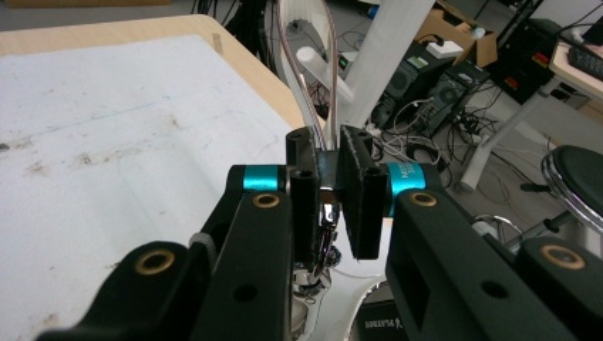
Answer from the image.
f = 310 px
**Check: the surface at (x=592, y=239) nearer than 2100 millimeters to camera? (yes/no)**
yes

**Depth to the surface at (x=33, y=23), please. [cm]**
roughly 134 centimeters

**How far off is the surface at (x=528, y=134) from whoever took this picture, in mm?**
roughly 1935 millimeters

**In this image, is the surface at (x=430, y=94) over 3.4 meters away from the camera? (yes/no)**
no

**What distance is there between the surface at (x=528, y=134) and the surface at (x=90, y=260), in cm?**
roughly 235 centimeters

